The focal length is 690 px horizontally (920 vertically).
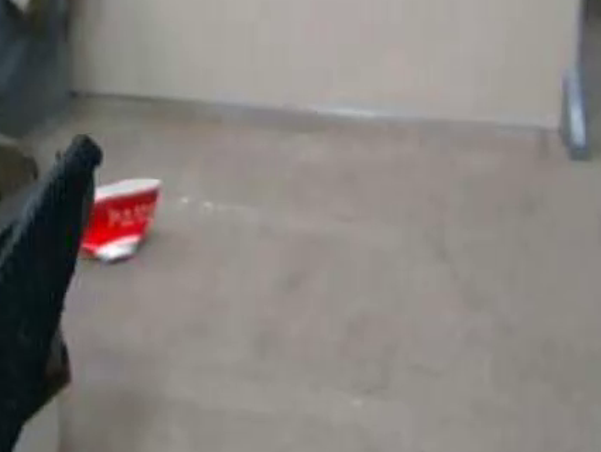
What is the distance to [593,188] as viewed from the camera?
4.240 feet

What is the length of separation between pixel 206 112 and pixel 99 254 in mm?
592

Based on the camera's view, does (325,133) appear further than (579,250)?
Yes

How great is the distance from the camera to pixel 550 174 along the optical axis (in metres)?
1.355

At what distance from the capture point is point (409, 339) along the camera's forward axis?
0.952 metres

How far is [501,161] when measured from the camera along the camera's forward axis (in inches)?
55.46

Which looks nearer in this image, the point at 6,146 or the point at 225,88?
the point at 6,146

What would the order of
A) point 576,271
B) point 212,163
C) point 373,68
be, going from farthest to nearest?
point 373,68, point 212,163, point 576,271

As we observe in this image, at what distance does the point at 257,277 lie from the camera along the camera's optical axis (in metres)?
1.083

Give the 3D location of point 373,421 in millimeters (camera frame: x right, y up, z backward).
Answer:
(87, -175, -826)

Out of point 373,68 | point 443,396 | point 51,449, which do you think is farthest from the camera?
point 373,68

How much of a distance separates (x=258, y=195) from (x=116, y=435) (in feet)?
1.797

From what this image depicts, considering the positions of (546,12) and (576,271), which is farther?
(546,12)

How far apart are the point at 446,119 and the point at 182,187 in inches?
24.79

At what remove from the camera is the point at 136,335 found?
38.60 inches

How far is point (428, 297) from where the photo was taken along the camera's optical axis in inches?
40.40

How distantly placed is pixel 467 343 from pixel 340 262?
254 mm

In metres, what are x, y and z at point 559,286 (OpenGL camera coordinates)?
(0.398, -0.069, -1.042)

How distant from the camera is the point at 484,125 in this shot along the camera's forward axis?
61.72 inches

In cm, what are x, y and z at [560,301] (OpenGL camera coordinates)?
(38.7, -8.4, -100.7)

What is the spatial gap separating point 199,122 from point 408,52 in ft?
1.632

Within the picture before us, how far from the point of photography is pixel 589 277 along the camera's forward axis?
1052 mm

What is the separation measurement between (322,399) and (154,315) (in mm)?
293
